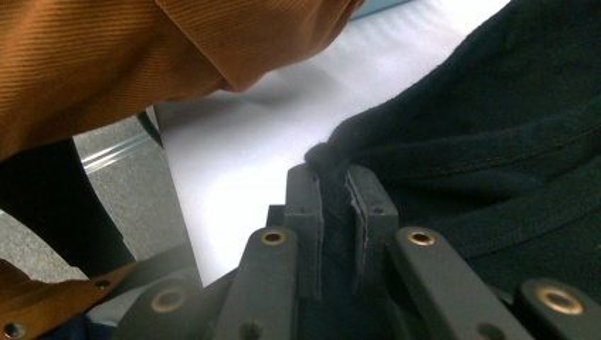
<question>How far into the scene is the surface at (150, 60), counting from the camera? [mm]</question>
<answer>142 mm</answer>
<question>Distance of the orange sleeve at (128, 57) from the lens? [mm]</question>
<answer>135 mm</answer>
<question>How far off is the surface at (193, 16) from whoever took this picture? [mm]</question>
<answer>122 mm</answer>
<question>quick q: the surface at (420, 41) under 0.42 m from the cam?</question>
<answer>yes</answer>
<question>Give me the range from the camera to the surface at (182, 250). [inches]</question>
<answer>14.3 in</answer>
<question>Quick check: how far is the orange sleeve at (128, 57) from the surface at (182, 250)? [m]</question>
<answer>0.276 m</answer>
